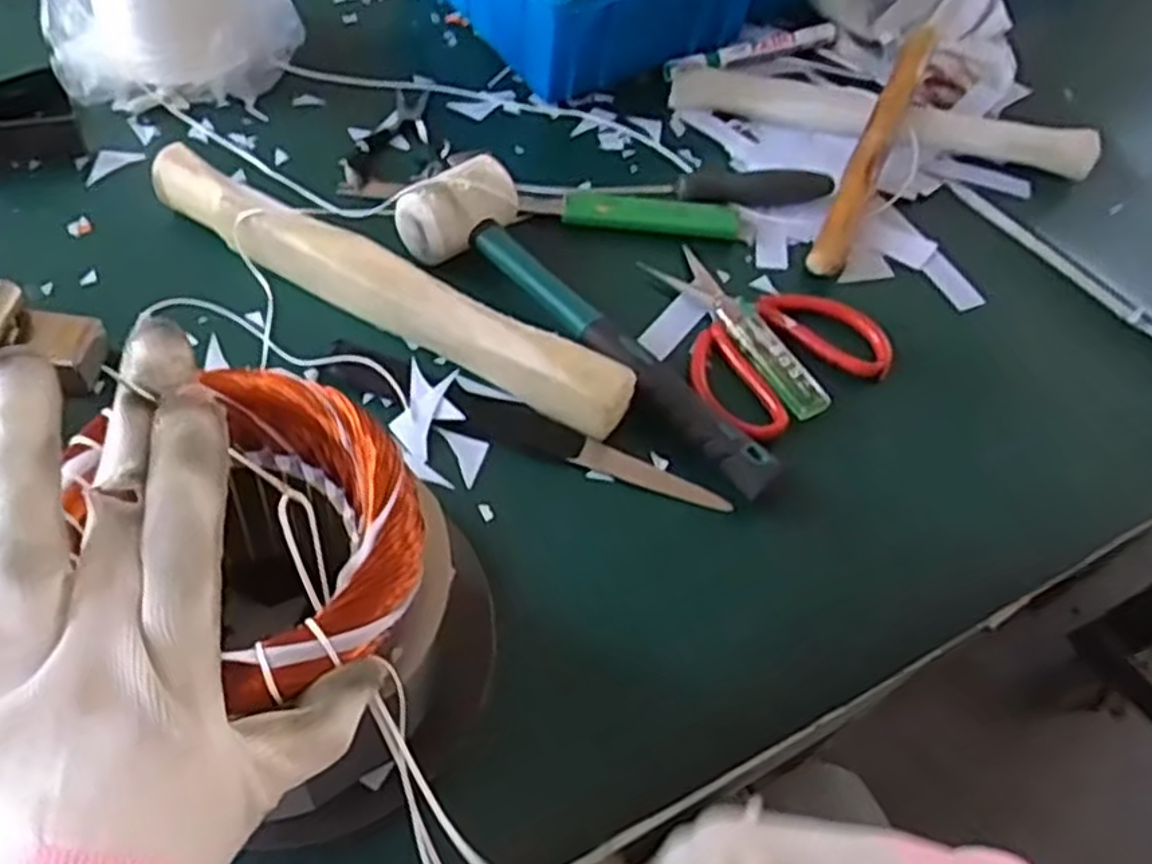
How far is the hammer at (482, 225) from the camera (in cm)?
51.5
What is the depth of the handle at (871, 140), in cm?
60.1
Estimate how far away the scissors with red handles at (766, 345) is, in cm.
53.9
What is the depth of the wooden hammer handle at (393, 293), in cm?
52.5
